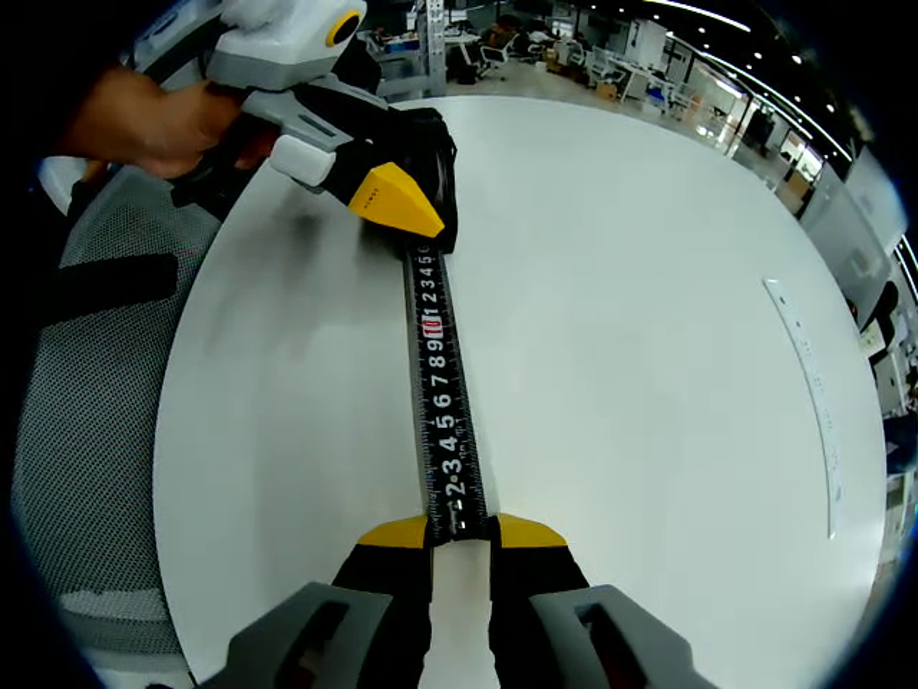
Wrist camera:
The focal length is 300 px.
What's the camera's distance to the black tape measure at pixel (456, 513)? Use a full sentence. Measured from the camera, the black tape measure at pixel (456, 513) is 10.7 centimetres away.
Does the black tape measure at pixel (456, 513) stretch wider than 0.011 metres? Yes.
